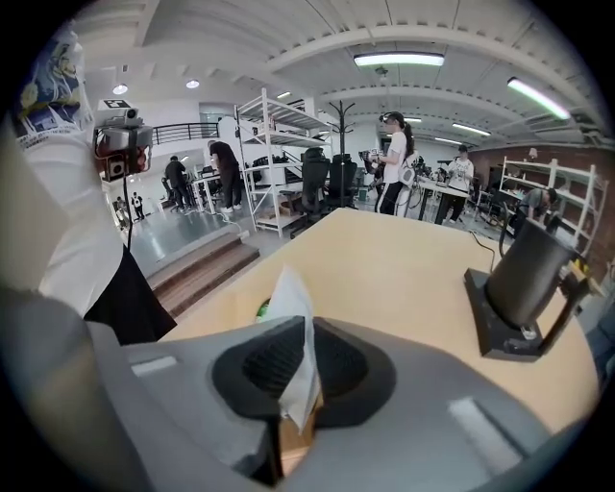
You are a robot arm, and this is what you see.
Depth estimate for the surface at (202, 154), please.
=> Roughly 203.9 inches
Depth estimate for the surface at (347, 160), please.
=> Roughly 76.2 inches
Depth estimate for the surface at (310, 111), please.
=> Roughly 103.5 inches
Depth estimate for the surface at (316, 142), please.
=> Roughly 94.4 inches
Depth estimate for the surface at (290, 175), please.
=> Roughly 216.2 inches
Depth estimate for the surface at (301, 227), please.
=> Roughly 83.7 inches
